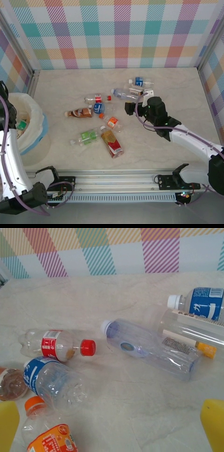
Operator: Tell me the distance between the camera and the blue-labelled bottle @ x=52, y=379.
A) 12.2 cm
B) 5.7 cm
C) 26.5 cm
Robot: C
Operator: Distance from camera: which is greater, the spot at x=135, y=384 or the spot at x=100, y=238?
A) the spot at x=100, y=238
B) the spot at x=135, y=384
Robot: A
Operator: Which is at a greater distance from the camera, the spot at x=100, y=343 or the spot at x=213, y=335?
A) the spot at x=213, y=335
B) the spot at x=100, y=343
Robot: B
Operator: which of the spot at x=32, y=270 and the tabletop @ x=113, y=293 does the camera see from farther away
A) the spot at x=32, y=270
B) the tabletop @ x=113, y=293
Robot: A
